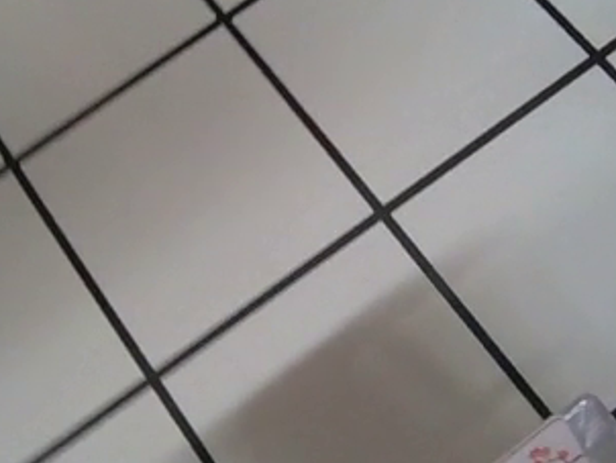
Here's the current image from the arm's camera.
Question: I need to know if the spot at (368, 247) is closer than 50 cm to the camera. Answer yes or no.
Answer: yes

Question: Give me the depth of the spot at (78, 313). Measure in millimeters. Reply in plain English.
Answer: From where the picture was taken, the spot at (78, 313) is about 286 mm away.

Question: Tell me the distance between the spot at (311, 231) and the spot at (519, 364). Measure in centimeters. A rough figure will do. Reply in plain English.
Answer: The actual distance between the spot at (311, 231) and the spot at (519, 364) is close to 8 cm.

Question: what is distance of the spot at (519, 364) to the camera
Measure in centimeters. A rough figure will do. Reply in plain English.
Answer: The spot at (519, 364) has a depth from the camera of 28 cm.

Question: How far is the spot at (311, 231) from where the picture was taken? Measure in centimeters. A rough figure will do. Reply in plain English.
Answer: The spot at (311, 231) is at a depth of 29 cm.

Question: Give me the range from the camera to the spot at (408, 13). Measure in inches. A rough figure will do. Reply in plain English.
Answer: Measured from the camera, the spot at (408, 13) is 12 in away.

